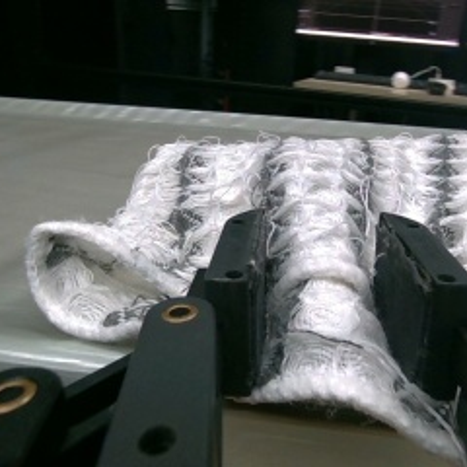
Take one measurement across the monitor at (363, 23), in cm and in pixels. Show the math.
Actual size: about 56.2 cm
Edge pixels: (298, 23), (462, 23)
Apparent size = 462 - 298 = 164 px
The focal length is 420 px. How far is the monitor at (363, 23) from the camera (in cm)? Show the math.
Distance from the camera = focal length * actual size / apparent size = 420 * 56.2 / 164 = 143.9 cm
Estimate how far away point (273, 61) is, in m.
1.61
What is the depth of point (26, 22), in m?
1.32
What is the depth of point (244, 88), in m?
1.22
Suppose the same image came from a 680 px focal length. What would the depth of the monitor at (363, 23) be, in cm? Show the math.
Distance from the camera = focal length * actual size / apparent size = 680 * 56.2 / 164 = 233.0 cm
